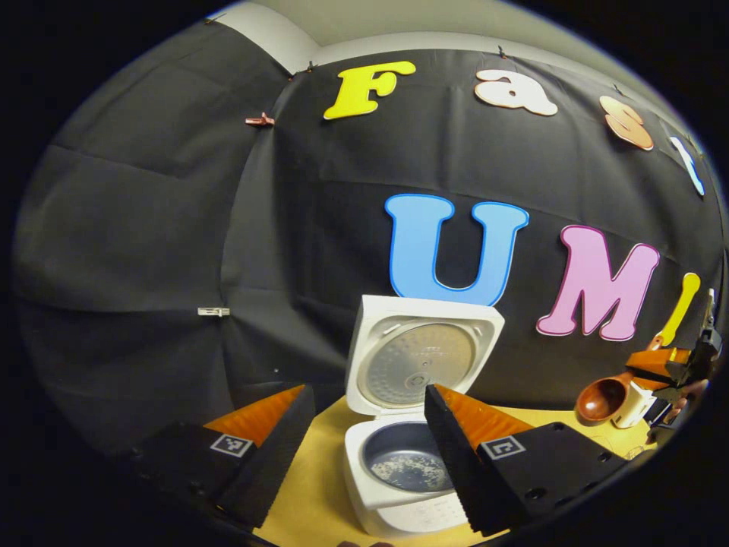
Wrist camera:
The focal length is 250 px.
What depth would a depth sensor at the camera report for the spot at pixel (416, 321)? 317 millimetres
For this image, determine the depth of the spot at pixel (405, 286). 591 millimetres
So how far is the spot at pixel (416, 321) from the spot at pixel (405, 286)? 279 millimetres
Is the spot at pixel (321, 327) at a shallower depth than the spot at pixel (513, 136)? nope
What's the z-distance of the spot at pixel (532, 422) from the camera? 491 millimetres
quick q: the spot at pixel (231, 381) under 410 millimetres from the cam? nope
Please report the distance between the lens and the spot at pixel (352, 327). 705 millimetres
